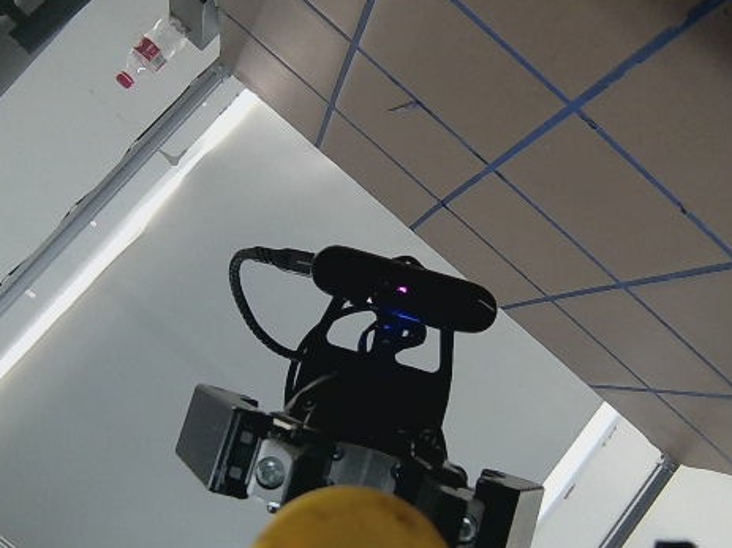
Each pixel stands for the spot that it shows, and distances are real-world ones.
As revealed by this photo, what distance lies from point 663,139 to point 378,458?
542 mm

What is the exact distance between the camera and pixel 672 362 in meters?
1.079

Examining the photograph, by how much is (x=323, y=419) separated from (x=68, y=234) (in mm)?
1195

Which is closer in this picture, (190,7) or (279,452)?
(279,452)

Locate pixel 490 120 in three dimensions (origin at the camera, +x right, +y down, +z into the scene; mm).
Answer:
(148, -181, 875)

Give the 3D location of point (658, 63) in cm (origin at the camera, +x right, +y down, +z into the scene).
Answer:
(24.0, -17.2, 60.7)

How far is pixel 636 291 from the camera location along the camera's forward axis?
974mm

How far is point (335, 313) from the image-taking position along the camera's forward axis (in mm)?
348

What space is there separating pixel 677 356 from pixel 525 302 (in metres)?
0.316

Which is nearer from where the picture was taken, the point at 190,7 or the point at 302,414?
the point at 302,414

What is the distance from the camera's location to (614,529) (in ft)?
4.717

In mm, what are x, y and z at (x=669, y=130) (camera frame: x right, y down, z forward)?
(273, -129, 665)

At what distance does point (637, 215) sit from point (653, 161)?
113mm

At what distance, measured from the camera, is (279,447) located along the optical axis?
0.715 ft

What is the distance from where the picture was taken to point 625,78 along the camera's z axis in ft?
2.134

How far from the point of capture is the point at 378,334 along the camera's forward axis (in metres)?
0.332

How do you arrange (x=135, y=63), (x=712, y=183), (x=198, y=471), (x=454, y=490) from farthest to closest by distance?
(x=135, y=63)
(x=712, y=183)
(x=198, y=471)
(x=454, y=490)

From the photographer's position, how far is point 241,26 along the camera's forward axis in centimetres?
118.3

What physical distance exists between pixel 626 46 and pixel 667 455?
109.2cm

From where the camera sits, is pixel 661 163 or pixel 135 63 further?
pixel 135 63

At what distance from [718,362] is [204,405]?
0.895 metres

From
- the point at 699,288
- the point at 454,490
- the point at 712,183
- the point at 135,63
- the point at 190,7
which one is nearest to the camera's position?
the point at 454,490

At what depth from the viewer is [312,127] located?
52.84 inches
